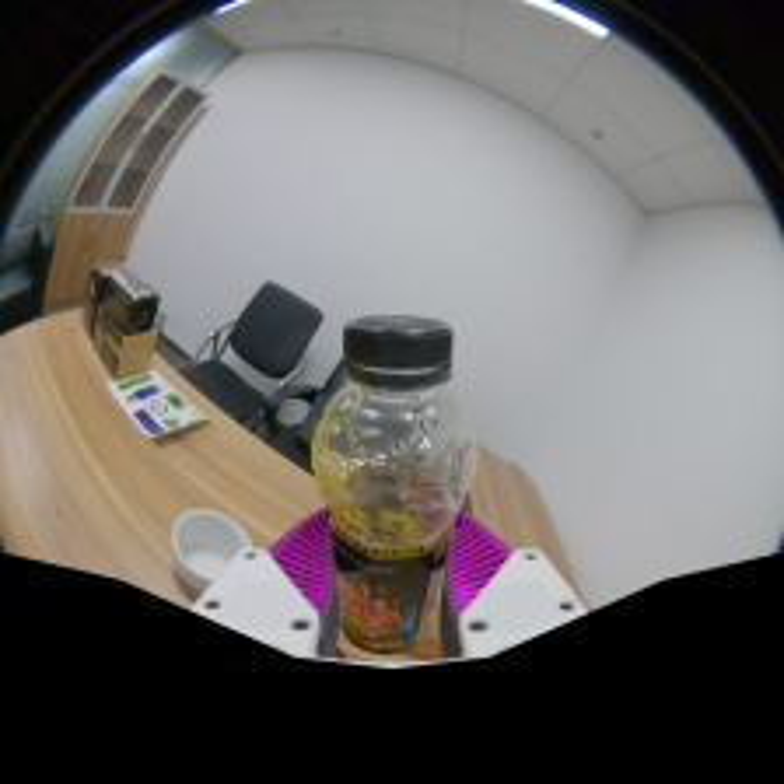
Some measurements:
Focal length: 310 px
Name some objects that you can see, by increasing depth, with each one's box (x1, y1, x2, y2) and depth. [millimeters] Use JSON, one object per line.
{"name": "white cup", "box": [172, 511, 252, 595], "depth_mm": 277}
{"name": "black office chair", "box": [262, 360, 343, 472], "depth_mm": 1112}
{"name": "black office chair", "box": [182, 284, 322, 430], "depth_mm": 1344}

